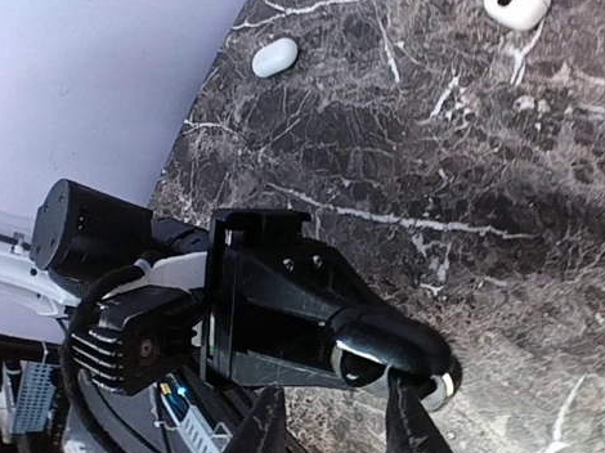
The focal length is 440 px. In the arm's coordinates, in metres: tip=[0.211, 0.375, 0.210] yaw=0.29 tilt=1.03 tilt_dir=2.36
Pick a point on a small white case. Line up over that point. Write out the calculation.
Small white case: at (516, 0)
Going straight down, the gripper lands at: (465, 385)
Error right in the picture ≈ 0.037 m
Error up in the picture ≈ 0.255 m
Picture right, in the arm's axes = (cos(yaw), sin(yaw)) = (cos(0.29), sin(0.29)) = (0.958, 0.286)
Picture up, in the arm's axes = (-sin(yaw), cos(yaw)) = (-0.286, 0.958)
Move = error right × picture right + error up × picture up = 0.037 × (0.958, 0.286) + 0.255 × (-0.286, 0.958) = (-0.037, 0.255) m
Goal = tip + move = (0.211, 0.375) + (-0.037, 0.255) = (0.174, 0.630) m
Length of the move = √((-0.037)² + 0.255²) = 0.258 m
Lined up already (within 0.02 m)? 0.258 ≥ 0.02, so no
